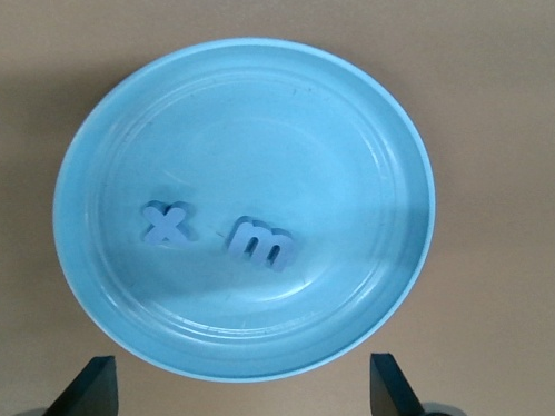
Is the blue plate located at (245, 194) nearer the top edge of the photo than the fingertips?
Yes.
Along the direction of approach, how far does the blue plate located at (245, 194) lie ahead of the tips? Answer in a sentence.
To be level with the blue plate located at (245, 194), the gripper must still advance 8 cm.
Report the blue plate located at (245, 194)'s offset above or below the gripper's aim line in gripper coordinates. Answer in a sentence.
For the arm to point straight at the blue plate located at (245, 194), its up/down shift in the gripper's frame is 6 cm up.
